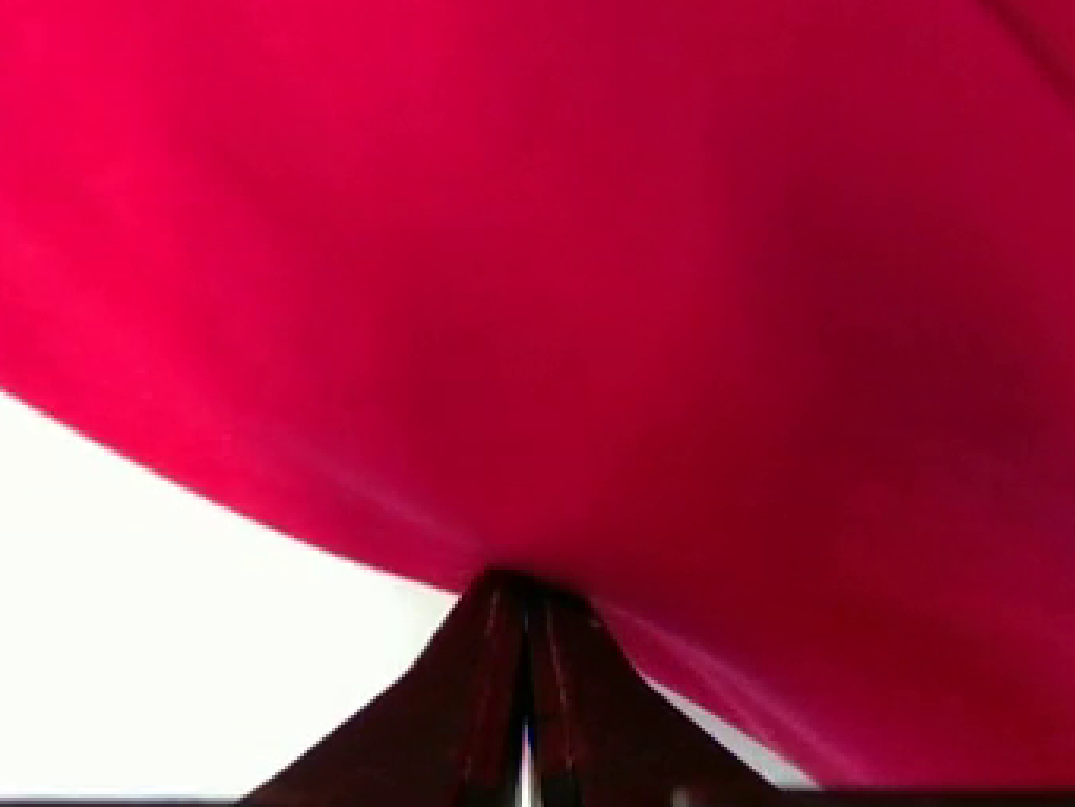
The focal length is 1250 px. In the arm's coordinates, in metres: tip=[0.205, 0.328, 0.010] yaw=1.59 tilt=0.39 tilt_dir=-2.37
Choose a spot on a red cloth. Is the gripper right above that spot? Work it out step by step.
Red cloth: pixel (874, 175)
Going straight down, the gripper lands at: (523, 599)
Gap right in the image ≈ 0.034 m
Gap up in the image ≈ 0.055 m
Image right, in the arm's axes = (cos(yaw), sin(yaw)) = (cos(1.59), sin(1.59)) = (-0.019, 1.000)
Image up, in the arm's axes = (-sin(yaw), cos(yaw)) = (-1.000, -0.019)
Move = gap right · image right + gap up · image up = 0.034 · (-0.019, 1.000) + 0.055 · (-1.000, -0.019) = (-0.056, 0.033) m
New position = tip + move = (0.205, 0.328) + (-0.056, 0.033) = (0.149, 0.361) m
Distance to move = √((-0.056)² + 0.033²) = 0.065 m
Lined up (within 0.02 m)? 0.065 ≥ 0.02, so no
